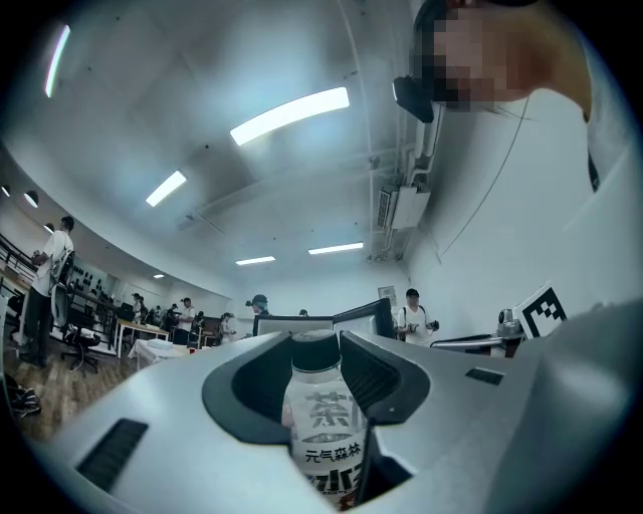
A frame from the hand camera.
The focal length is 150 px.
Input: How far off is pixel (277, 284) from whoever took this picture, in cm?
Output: Roughly 484.4 centimeters.
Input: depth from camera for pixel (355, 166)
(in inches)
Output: Roughly 90.1 inches from the viewpoint.
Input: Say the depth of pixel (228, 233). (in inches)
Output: 147.2 inches or so.
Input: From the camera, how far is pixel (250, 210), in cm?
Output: 309.2 centimeters.
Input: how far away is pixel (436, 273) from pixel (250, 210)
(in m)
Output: They're about 4.059 meters apart.
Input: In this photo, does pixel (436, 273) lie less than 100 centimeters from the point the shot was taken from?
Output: No.
